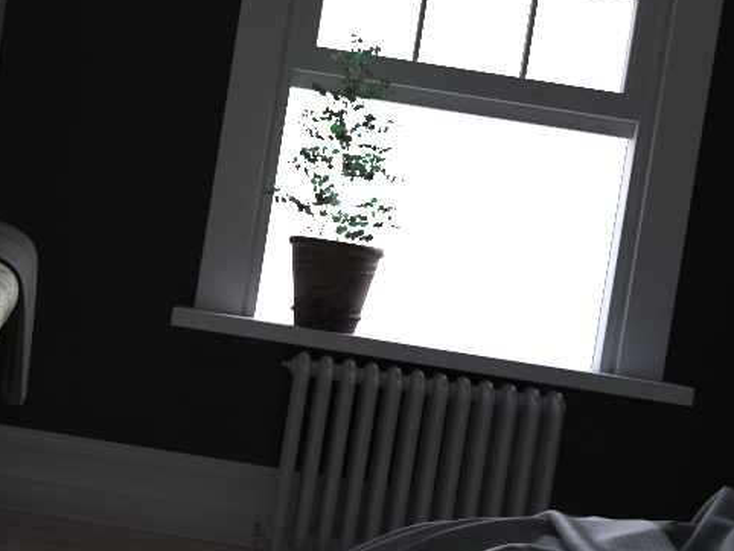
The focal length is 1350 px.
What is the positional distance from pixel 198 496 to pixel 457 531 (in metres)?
2.77

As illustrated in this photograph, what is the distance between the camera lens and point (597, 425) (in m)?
5.53

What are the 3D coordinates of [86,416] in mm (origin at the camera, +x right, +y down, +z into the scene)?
(-1123, 565, 5323)

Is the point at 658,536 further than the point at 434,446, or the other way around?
the point at 434,446

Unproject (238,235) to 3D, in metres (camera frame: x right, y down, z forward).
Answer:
(-0.50, -0.16, 5.24)

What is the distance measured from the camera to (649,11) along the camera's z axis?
17.8 feet

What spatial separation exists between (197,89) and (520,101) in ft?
4.16

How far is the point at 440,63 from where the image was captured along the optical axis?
5.36m

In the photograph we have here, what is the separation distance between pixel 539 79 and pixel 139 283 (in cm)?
177

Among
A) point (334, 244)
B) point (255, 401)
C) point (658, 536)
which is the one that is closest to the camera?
point (658, 536)

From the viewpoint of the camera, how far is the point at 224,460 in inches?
212

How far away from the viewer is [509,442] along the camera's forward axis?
5.10m

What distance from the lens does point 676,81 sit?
5401 millimetres

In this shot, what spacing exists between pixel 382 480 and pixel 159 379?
995 millimetres

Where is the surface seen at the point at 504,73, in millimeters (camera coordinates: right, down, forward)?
(534, -791, 5389)

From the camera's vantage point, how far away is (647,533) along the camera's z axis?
270 centimetres

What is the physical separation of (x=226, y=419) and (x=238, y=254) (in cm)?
68

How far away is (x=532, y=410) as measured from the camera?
512cm

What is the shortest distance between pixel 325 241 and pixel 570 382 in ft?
3.52

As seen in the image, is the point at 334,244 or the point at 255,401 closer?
the point at 334,244

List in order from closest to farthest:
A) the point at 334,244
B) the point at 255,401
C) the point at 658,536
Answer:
the point at 658,536 < the point at 334,244 < the point at 255,401

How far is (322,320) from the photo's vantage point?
5.13 metres
